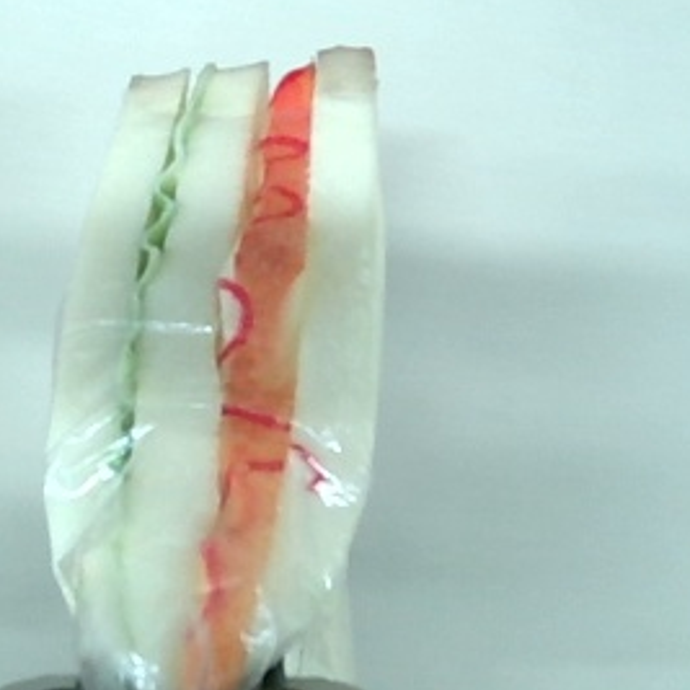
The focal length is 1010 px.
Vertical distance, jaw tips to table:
5.0 inches
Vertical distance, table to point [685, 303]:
0.0 inches
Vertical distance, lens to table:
10.8 inches
